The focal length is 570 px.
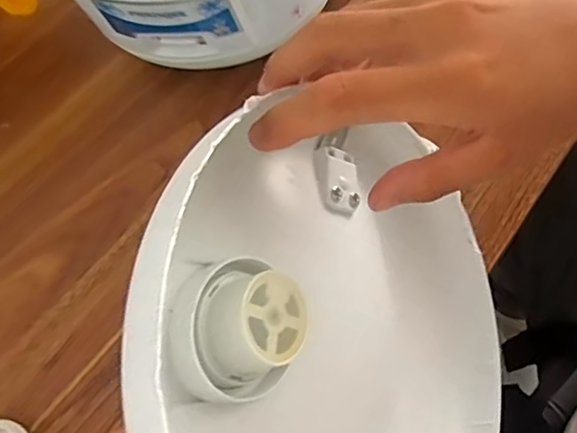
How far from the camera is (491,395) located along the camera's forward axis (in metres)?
0.300

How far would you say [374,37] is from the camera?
19.9 cm

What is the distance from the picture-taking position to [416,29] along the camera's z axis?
19.1 cm

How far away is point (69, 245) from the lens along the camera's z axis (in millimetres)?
454

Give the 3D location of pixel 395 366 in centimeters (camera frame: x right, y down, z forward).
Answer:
(5.8, 7.5, 30.3)

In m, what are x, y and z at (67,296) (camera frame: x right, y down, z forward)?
(-0.139, 0.047, 0.443)

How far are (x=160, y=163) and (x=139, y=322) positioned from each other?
286 mm

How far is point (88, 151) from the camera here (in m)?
0.477

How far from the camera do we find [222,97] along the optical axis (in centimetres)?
45.7

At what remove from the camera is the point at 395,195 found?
22.7 centimetres

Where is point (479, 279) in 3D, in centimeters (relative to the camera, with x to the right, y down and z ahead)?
(11.0, 3.6, 31.7)

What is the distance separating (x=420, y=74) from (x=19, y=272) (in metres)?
0.359

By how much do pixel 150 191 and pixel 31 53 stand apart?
6.71 inches

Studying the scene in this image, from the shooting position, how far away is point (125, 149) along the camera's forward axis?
0.469m

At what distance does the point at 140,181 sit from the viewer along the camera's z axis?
458 mm
